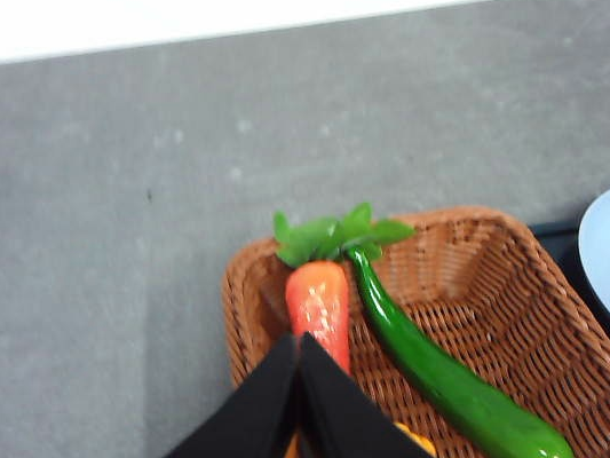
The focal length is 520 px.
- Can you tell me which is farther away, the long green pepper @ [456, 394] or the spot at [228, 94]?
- The spot at [228, 94].
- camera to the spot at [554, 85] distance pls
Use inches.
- Approx. 22.2 in.
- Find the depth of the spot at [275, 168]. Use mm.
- Approx. 482 mm.
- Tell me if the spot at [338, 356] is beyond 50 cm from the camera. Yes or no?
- No.
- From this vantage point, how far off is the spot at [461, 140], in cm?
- Approx. 50.4 cm.
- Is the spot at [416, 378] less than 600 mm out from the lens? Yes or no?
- Yes.
